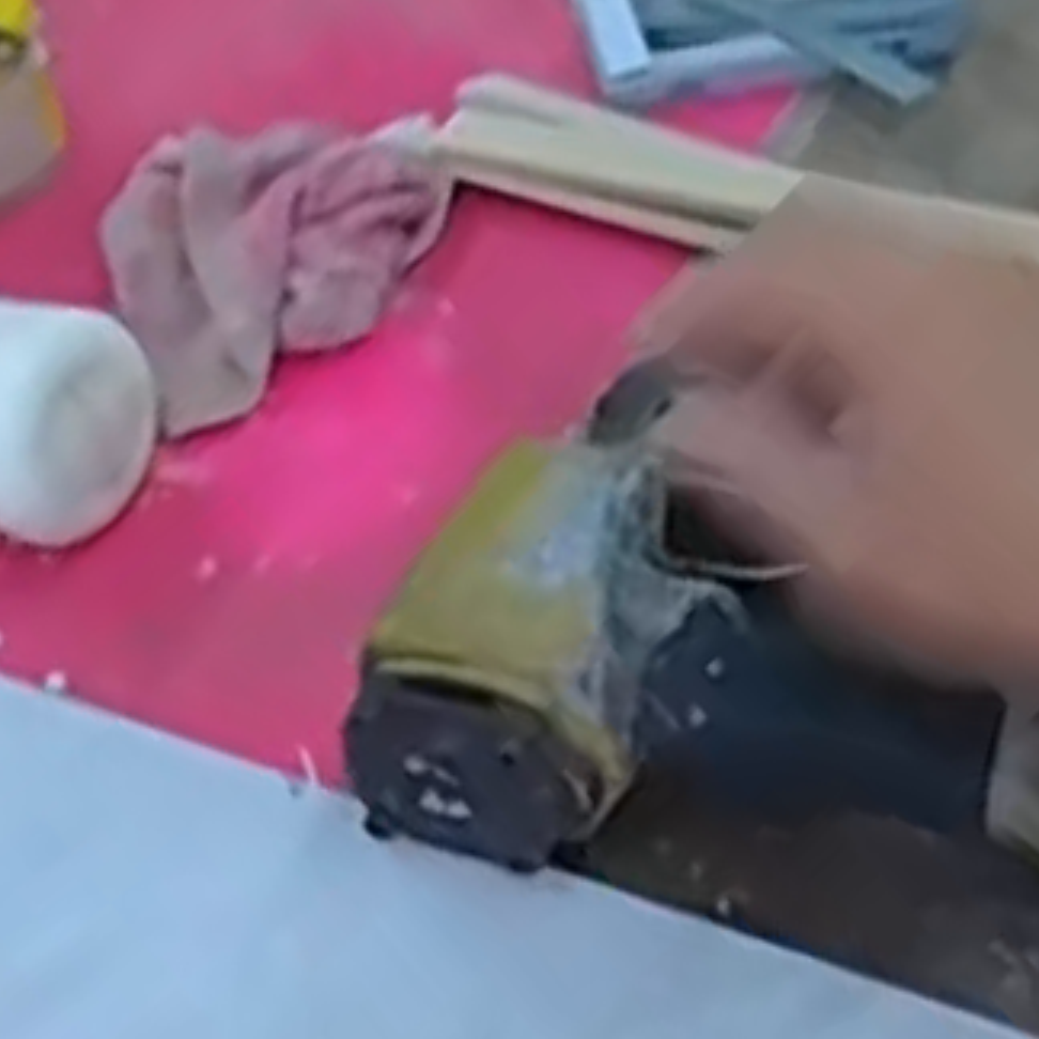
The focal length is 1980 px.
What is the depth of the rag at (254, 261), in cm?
61.8
